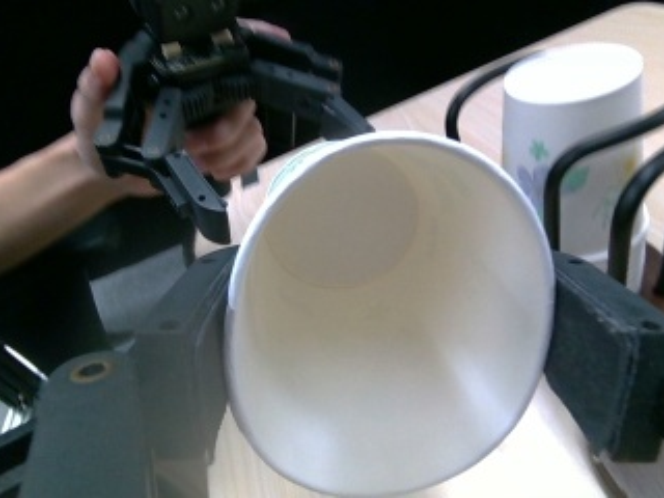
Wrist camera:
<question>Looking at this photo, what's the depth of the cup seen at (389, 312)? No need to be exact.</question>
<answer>14 centimeters, roughly.</answer>
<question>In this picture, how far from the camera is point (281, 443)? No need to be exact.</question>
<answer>I'd say 8 centimeters.</answer>
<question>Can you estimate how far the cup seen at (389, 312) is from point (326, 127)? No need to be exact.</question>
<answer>I'd say 13 centimeters.</answer>
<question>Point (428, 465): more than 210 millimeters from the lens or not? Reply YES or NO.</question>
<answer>NO</answer>
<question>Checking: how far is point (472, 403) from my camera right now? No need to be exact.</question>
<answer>Close to 9 centimeters.</answer>
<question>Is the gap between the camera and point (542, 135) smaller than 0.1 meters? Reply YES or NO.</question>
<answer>NO</answer>
